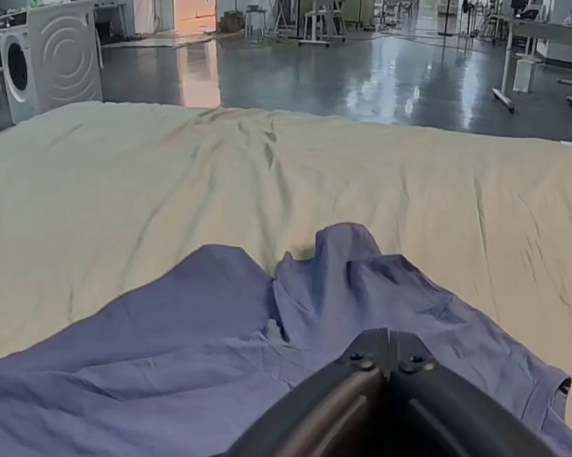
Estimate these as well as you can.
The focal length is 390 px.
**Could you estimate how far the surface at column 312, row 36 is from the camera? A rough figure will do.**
526 cm

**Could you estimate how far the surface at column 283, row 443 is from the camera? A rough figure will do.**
7 cm

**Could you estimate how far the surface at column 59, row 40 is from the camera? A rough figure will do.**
222 cm

